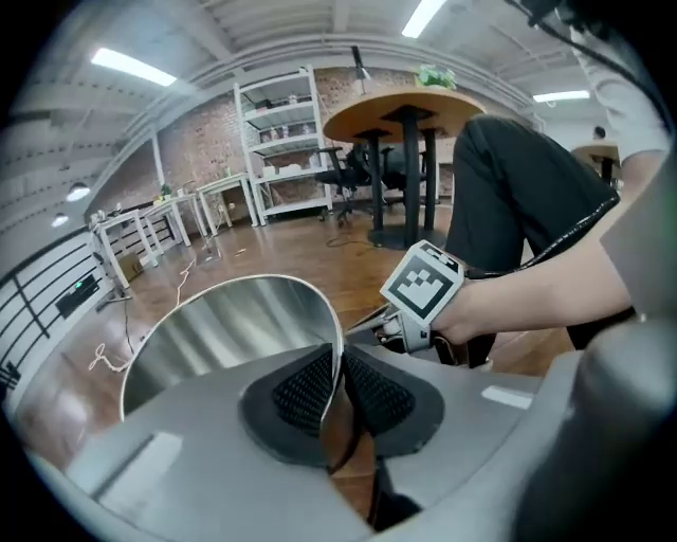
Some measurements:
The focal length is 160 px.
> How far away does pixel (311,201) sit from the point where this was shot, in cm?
Depth: 221 cm.
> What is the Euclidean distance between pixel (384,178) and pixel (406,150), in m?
Looks like 1.21 m.
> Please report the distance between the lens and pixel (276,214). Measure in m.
I'd estimate 2.54 m.
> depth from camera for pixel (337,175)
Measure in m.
Roughly 1.32 m from the viewpoint.
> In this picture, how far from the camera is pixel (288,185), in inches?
Its depth is about 95 in.
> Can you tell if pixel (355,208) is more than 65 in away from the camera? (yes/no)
yes
